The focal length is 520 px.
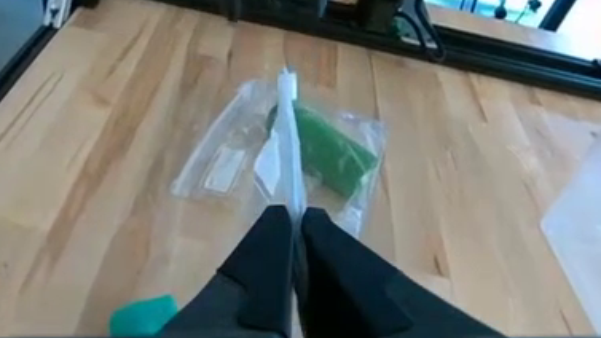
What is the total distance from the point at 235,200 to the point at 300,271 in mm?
337

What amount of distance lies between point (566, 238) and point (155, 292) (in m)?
0.351

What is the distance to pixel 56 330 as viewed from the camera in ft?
1.011

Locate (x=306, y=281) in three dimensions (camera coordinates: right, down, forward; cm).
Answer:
(0.1, 1.9, 9.1)

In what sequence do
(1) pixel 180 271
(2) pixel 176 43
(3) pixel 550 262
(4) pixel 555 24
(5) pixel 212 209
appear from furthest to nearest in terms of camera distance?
(4) pixel 555 24, (2) pixel 176 43, (3) pixel 550 262, (5) pixel 212 209, (1) pixel 180 271

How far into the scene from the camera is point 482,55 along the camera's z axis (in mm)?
695

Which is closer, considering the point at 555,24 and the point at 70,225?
the point at 70,225

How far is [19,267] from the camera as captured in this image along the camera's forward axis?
1.083 feet

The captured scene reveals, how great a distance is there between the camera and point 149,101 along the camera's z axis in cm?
48.4

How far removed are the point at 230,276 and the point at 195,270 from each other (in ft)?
1.001

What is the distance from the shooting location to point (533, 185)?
540 millimetres

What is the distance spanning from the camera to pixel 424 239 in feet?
1.467

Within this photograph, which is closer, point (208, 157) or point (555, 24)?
point (208, 157)

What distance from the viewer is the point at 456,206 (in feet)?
1.599

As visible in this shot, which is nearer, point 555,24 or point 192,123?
point 192,123

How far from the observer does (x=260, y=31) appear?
63.1 centimetres

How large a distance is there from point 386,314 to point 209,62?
518 mm

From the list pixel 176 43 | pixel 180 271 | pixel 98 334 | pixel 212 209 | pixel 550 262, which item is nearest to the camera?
pixel 98 334

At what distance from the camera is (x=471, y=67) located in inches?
26.77

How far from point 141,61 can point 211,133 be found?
13.3 centimetres

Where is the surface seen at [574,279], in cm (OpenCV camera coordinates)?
(22.4, 9.1, 45.7)

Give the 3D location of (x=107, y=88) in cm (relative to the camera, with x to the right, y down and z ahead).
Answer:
(-18.8, -7.8, 48.2)

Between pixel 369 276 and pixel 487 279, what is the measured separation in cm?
38.9
